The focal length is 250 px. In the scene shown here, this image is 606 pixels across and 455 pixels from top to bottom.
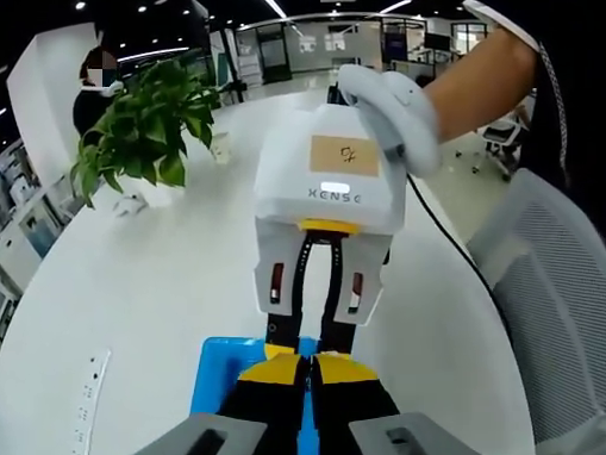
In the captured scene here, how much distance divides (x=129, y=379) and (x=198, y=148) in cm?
85.0

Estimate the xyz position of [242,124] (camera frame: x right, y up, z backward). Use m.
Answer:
(-0.272, 0.466, -1.048)

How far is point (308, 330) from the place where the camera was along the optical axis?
287mm

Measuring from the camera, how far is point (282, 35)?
4.532 m

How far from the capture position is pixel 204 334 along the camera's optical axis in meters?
0.297

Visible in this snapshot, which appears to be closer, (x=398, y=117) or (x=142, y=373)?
(x=398, y=117)

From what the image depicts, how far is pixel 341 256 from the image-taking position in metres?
0.155

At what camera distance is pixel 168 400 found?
22.2cm

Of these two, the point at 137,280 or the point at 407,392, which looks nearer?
the point at 407,392

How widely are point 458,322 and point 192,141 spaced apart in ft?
3.692

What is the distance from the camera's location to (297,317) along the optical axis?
0.162m

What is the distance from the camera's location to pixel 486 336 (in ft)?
0.753

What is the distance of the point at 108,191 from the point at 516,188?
1206 millimetres

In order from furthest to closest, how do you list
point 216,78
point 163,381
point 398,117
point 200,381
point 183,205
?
point 216,78 → point 183,205 → point 163,381 → point 200,381 → point 398,117

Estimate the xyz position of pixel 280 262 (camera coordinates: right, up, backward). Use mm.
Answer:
(-15, -22, -161)

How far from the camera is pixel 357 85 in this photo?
3.79 inches

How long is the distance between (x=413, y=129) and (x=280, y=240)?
10.2cm

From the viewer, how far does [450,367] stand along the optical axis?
0.706 feet

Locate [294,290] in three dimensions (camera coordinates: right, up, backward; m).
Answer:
(-0.006, -0.041, -0.162)

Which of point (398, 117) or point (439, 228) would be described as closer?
point (398, 117)

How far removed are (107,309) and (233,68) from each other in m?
1.643

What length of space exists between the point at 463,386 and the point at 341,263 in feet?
0.709

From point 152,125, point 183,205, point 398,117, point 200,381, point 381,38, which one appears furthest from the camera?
point 381,38
